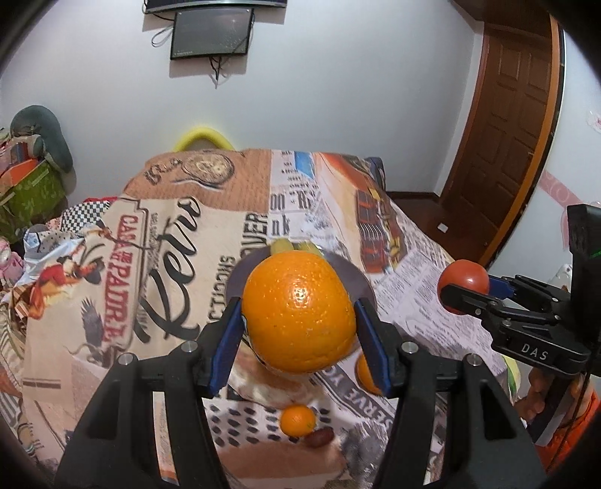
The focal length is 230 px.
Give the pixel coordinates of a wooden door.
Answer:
(515,124)

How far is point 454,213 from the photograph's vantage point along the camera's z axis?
1840mm

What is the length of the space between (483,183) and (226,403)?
2.193m

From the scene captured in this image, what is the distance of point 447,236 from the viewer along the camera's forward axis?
1.590 metres

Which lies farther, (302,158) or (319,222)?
(302,158)

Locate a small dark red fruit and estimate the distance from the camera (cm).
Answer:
(319, 438), 15.2 cm

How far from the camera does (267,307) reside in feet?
0.319

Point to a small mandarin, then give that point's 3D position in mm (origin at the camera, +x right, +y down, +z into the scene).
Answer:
[298, 420], at (-2, 154, 157)

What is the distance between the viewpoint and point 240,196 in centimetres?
46.3

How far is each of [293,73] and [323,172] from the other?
889 mm

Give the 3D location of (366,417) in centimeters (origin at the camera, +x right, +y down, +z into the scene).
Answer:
(6.5, 17.6, 17.7)

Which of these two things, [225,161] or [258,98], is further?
[258,98]

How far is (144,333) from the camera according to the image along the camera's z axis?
0.202 m

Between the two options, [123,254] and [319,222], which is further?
[319,222]

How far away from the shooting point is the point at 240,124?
1.137 m

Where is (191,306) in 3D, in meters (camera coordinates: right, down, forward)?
(-0.136, 0.079, 0.256)

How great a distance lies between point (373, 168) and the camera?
1.390 meters

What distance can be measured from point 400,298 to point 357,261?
92 mm

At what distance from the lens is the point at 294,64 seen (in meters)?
0.992

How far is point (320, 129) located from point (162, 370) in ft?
4.788
